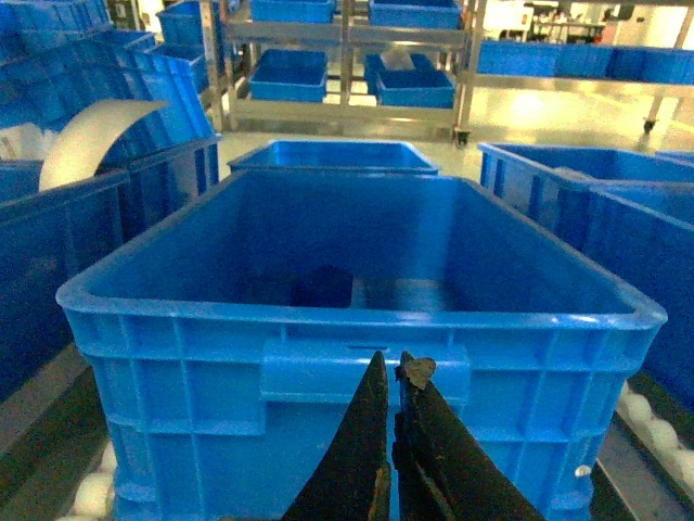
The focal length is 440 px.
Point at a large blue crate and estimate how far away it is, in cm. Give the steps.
Pixel: (228, 382)
Endpoints: (78, 346), (647, 346)
Apparent span = 647 − 78 = 569 px
Actual span ≈ 29.5 cm
Depth = focal length × actual span ÷ apparent span = 440 × 29.5 ÷ 569 = 22.8 cm
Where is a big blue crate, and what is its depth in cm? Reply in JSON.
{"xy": [545, 181], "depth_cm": 68.4}
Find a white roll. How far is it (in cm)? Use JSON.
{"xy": [94, 493], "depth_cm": 30.5}
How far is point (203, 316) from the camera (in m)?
0.208
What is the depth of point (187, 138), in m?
0.822
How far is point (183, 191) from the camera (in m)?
0.821
